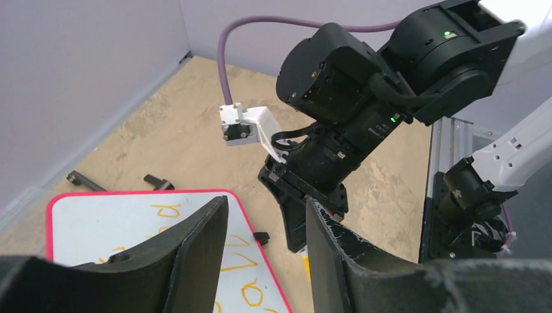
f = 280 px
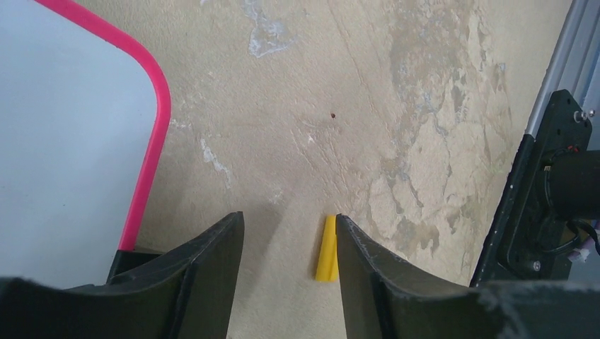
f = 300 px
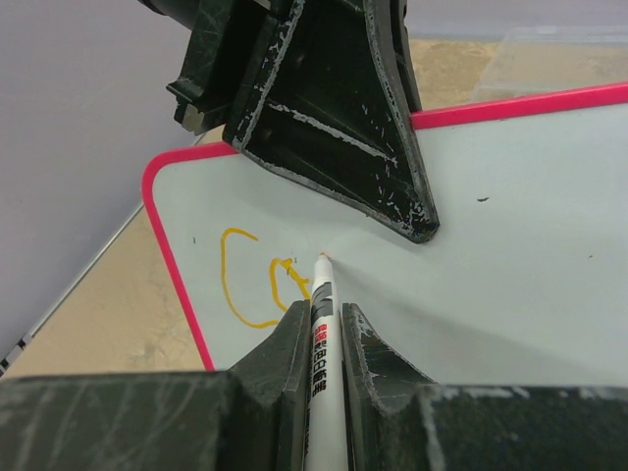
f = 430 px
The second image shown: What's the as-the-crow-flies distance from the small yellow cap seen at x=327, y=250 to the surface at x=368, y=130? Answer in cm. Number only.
8.7

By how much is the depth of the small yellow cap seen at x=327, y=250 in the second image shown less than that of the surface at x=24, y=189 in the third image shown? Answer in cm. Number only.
36.4

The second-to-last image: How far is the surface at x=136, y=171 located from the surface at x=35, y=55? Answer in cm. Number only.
4.8

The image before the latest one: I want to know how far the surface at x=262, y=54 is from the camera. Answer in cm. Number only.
18.1

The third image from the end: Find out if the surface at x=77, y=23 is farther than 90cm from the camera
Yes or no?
no

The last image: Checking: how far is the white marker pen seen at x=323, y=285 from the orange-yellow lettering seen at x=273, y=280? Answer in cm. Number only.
6.5

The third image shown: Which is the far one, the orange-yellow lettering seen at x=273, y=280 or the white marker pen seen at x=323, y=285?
orange-yellow lettering

